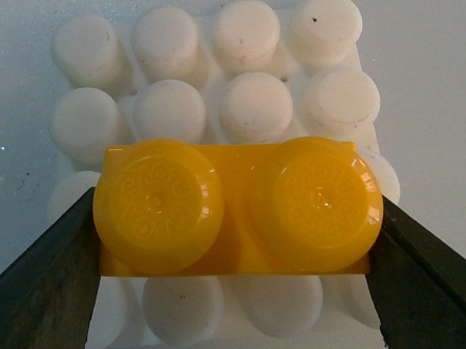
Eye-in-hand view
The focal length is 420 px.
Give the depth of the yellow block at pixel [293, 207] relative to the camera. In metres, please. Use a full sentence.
Measured from the camera, the yellow block at pixel [293, 207] is 0.078 metres away.
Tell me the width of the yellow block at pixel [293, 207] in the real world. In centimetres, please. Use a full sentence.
Edge to edge, the yellow block at pixel [293, 207] spans 2.7 centimetres.
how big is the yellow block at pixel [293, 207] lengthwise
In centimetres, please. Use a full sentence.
The true length of the yellow block at pixel [293, 207], not its pixel size, is 5.5 centimetres.
